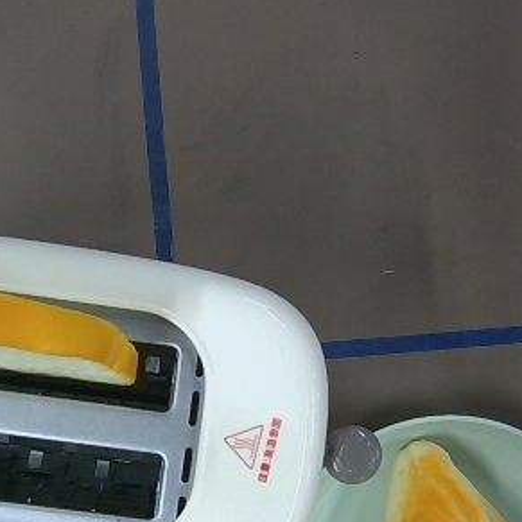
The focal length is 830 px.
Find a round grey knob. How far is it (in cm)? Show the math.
Position in the image: (352, 445)
Endpoints: (353, 426), (353, 483)
Size in pixels = 483 − 426 = 57 px
True size ≈ 2.4 cm
Depth = focal length × true size ÷ size in pixels = 830 × 2.4 ÷ 57 = 34.9 cm
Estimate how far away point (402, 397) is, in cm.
49.0
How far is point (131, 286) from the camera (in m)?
0.313
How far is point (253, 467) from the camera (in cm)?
31.7
